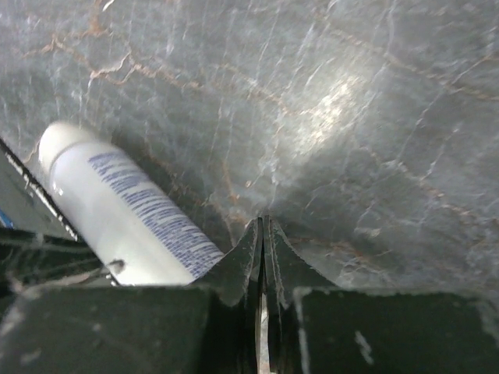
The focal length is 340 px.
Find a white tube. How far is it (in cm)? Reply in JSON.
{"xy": [139, 233], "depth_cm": 14.7}
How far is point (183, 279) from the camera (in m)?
0.136
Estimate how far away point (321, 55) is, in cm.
12.9
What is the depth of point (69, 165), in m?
0.167
